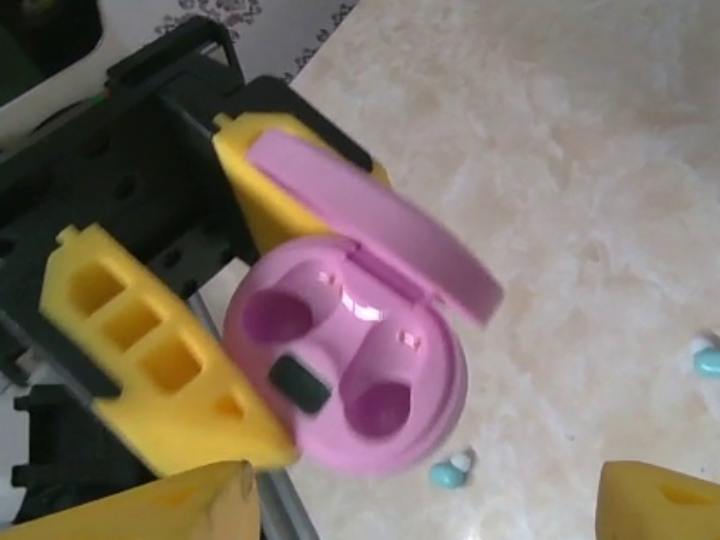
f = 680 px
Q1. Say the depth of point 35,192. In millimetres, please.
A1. The depth is 163 mm.

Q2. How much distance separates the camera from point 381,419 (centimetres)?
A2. Maybe 13.9 cm.

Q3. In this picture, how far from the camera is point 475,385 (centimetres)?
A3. 43.1 cm.

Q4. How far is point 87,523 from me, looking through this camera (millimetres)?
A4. I'd say 77 mm.

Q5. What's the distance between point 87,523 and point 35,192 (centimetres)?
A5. About 10.7 cm.

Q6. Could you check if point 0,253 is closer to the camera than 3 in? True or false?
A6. False

